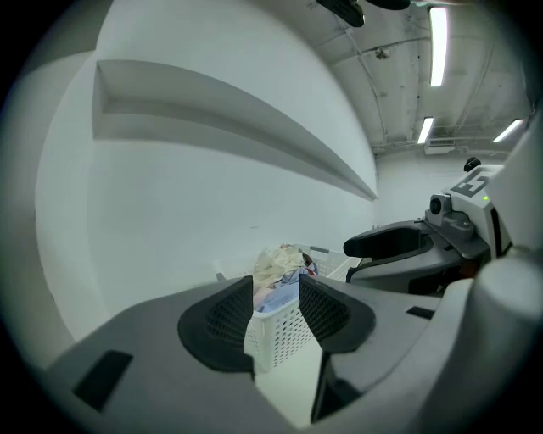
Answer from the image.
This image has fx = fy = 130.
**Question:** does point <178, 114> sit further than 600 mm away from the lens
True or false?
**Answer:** false

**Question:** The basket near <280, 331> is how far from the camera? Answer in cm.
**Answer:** around 15.8 cm

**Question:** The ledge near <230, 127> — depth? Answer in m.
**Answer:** around 0.418 m

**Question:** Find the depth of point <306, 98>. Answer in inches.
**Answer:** around 20.0 in

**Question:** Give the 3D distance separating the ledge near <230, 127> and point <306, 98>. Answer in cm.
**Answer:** around 43.6 cm

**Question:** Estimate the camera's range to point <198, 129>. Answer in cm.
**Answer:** around 34.2 cm

